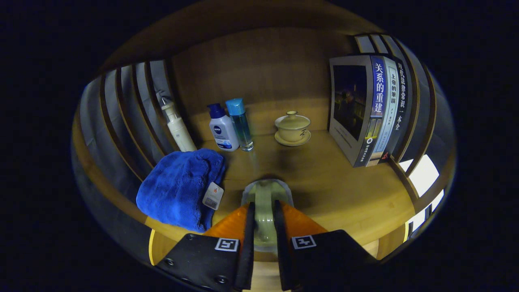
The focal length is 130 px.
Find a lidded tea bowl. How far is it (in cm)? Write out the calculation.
Pixel: (292, 128)
Edge pixels: (277, 128), (308, 128)
Size in pixels = 308 - 277 = 31 px
Physical size ≈ 7.0 cm
Distance from the camera = focal length × physical size / size in pixels = 130 × 7.0 / 31 = 29.4 cm
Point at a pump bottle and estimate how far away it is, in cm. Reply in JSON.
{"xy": [177, 126], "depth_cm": 27.7}
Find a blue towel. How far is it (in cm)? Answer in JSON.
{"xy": [180, 187], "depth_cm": 15.9}
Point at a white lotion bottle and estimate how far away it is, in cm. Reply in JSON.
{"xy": [223, 130], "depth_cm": 29.1}
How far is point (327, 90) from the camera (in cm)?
28.5
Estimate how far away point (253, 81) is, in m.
0.287
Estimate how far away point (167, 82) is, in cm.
24.6
